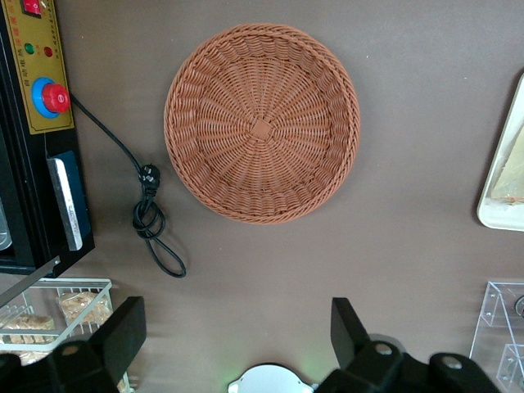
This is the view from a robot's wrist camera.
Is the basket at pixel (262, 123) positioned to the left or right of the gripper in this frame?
The basket at pixel (262, 123)? right.

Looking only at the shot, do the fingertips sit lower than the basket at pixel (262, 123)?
Yes.

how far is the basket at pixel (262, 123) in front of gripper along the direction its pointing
That'd be 36.6 centimeters.

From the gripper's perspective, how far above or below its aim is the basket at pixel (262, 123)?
Approximately 11.7 centimeters up.

